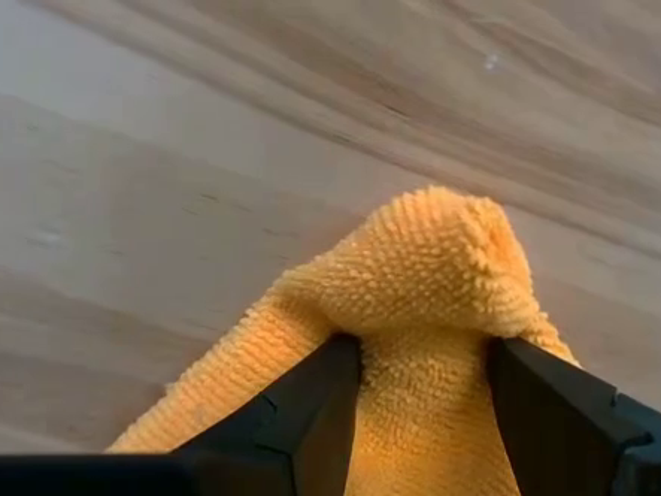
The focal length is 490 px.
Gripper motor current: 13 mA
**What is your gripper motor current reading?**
13 mA

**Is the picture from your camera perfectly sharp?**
No, the picture looks somewhat soft and blurry.

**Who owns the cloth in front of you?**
I can't tell who owns it from a photo.

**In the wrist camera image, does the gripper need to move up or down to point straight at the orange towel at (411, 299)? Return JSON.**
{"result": "up"}

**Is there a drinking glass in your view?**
No, there isn't a drinking glass in view.

